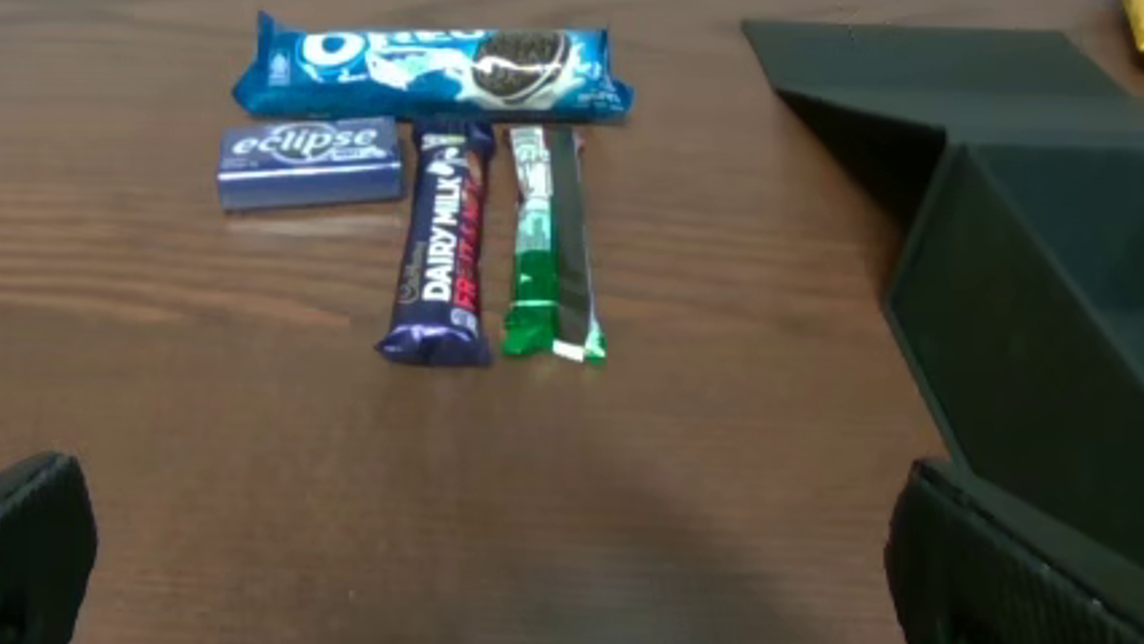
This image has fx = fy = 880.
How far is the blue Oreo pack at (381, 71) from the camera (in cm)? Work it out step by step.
True size ≈ 17.6 cm
Endpoints: (252, 65), (619, 82)
Size in the image = √((619 − 252)² + (82 − 65)²) = 367 px
Distance = focal length × true size ÷ size in the image = 880 × 17.6 ÷ 367 = 42.2 cm
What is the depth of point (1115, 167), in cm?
30.2
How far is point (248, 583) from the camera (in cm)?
25.1
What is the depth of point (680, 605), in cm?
25.0
